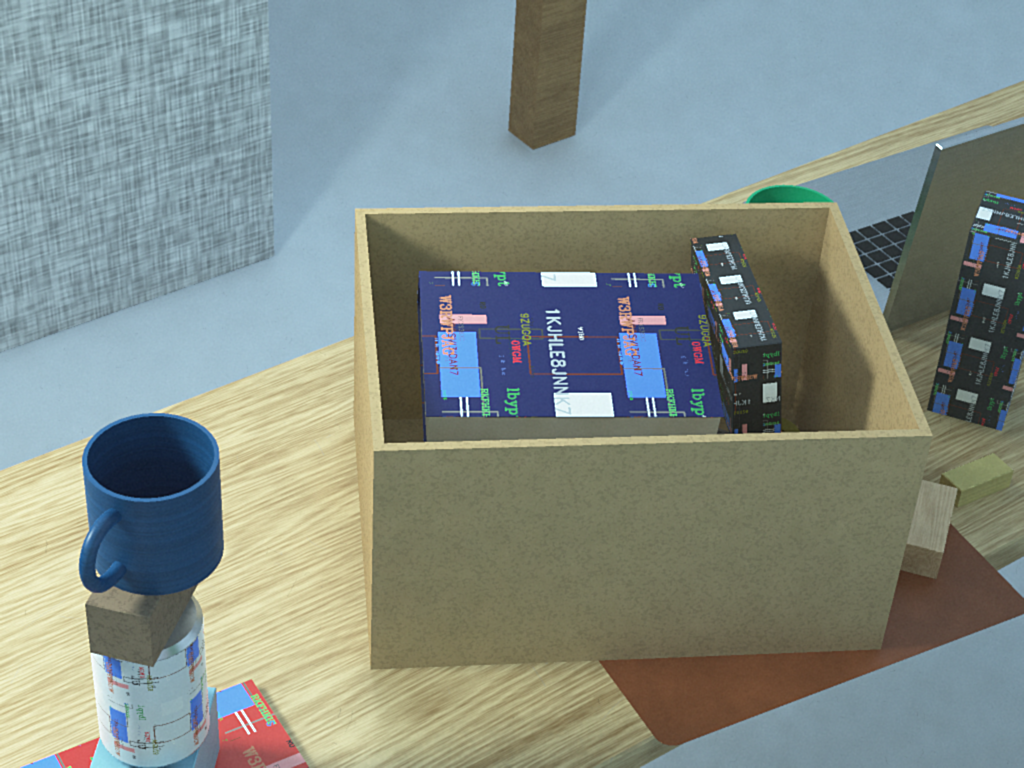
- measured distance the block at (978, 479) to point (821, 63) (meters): 2.15
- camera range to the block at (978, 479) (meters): 1.70
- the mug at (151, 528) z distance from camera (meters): 1.21
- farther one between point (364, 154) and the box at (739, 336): point (364, 154)
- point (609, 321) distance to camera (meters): 1.55
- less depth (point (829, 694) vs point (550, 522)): point (550, 522)
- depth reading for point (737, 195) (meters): 2.07
